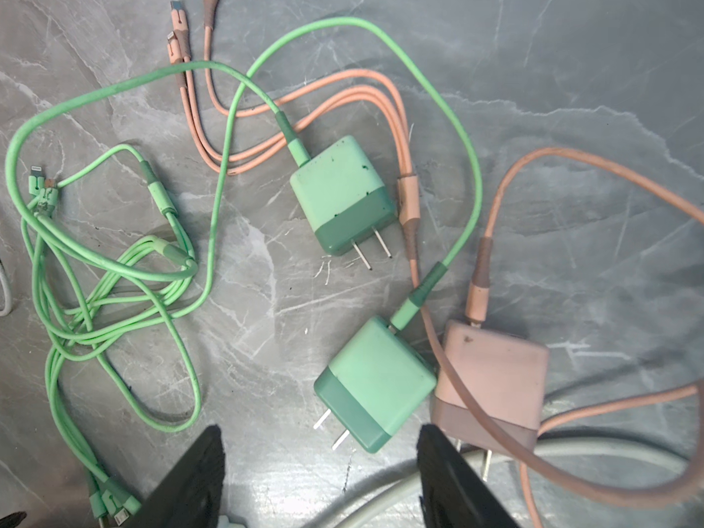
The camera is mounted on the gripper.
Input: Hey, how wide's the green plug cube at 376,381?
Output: 4.7cm
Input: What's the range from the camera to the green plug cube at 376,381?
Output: 15.5cm
